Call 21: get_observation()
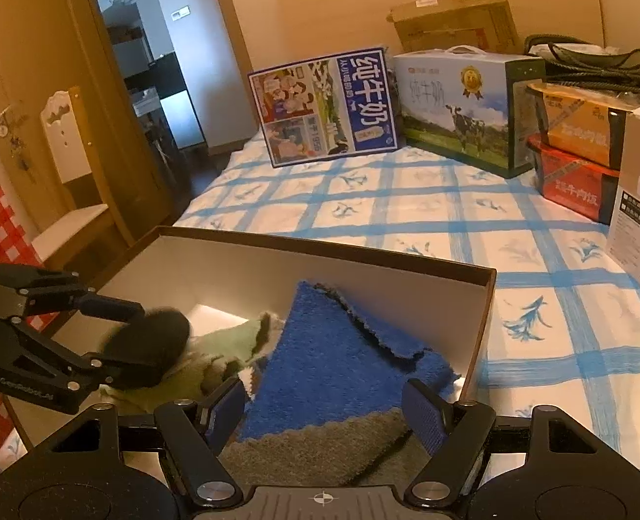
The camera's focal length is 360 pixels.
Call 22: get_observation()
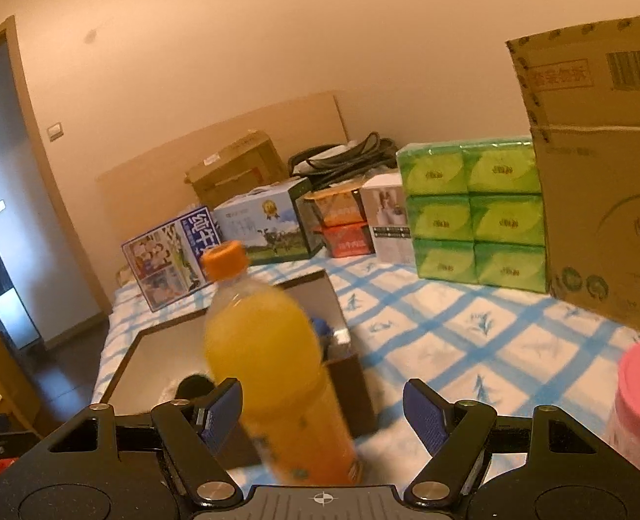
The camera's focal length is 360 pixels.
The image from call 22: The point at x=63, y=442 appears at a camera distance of 6.1cm.
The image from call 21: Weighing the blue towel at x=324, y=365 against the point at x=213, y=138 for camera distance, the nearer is the blue towel at x=324, y=365.
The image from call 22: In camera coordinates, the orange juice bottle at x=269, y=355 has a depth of 24.6cm.
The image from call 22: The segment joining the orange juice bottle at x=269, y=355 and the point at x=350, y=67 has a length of 174.1cm.
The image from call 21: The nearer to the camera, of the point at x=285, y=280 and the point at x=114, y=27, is the point at x=285, y=280.
